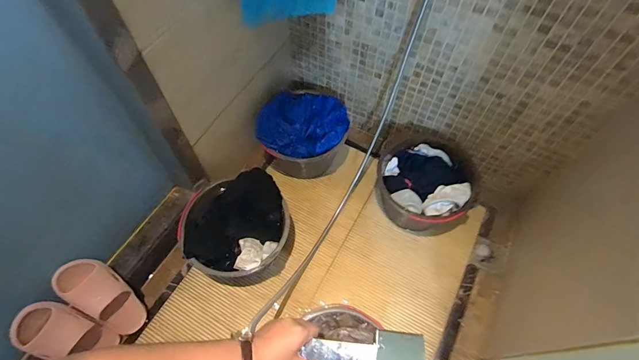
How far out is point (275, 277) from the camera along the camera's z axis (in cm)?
93.9

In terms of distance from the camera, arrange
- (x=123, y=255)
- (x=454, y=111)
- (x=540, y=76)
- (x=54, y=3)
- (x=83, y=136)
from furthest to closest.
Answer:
(x=454, y=111) > (x=123, y=255) > (x=540, y=76) > (x=83, y=136) > (x=54, y=3)

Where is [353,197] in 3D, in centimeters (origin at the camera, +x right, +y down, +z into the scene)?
(10.8, 5.5, 107.9)

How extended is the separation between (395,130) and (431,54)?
30.4 centimetres

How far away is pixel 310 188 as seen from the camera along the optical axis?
3.559ft

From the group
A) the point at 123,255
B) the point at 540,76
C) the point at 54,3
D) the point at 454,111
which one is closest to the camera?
the point at 54,3

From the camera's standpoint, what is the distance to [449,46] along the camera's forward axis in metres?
0.818

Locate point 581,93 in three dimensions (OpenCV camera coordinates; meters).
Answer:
(0.567, -0.187, 0.737)

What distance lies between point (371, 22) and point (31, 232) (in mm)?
882

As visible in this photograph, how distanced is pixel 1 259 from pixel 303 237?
0.660m

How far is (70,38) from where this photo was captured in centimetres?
51.1

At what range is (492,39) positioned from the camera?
75.8cm

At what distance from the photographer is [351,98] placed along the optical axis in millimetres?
1131

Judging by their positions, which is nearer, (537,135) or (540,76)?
(540,76)

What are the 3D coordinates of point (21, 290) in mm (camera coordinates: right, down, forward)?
(-597, 220, 683)

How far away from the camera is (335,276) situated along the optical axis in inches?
37.61

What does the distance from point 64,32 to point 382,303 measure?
34.59 inches

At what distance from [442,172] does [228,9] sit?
68.1cm

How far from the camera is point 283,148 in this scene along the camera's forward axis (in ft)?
3.192

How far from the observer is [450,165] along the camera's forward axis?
3.134 ft

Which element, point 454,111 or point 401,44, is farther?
point 454,111

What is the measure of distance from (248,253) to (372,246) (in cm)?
37.5

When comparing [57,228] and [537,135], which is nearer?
[57,228]
